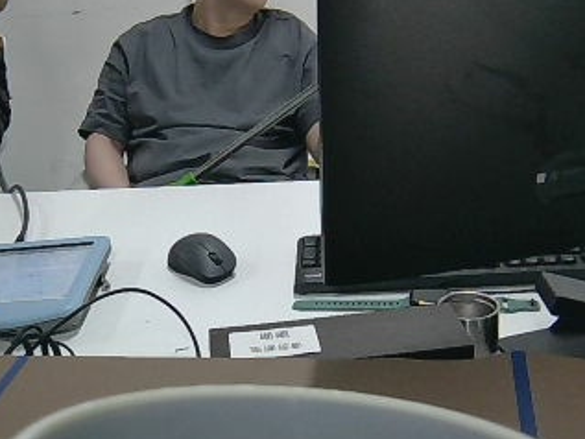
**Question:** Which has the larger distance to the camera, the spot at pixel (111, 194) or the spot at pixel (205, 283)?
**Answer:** the spot at pixel (111, 194)

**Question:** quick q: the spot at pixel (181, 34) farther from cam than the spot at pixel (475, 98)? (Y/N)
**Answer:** Y

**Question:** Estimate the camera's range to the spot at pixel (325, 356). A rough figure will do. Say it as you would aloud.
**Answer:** twenty-nine inches

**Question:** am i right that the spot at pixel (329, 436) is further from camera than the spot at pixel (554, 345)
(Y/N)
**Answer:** N

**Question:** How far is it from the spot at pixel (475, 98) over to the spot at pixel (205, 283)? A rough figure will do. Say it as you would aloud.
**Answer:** nineteen inches

